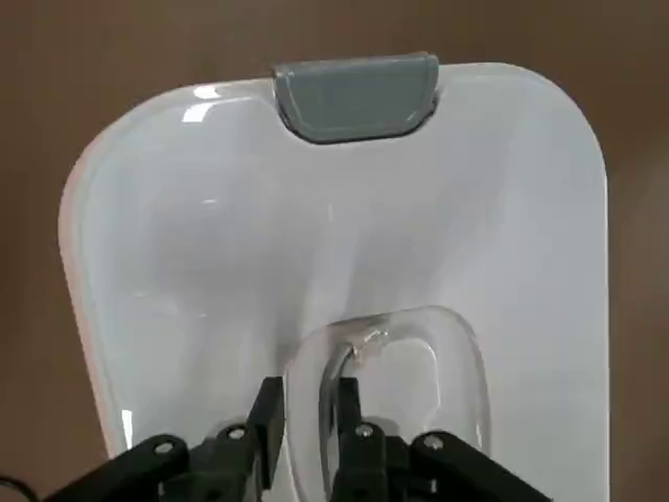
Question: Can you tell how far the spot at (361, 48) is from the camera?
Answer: 30.8cm, roughly.

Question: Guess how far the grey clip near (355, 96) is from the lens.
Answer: Its depth is about 15.6cm.

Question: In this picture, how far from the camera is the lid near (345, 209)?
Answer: About 16.2cm.

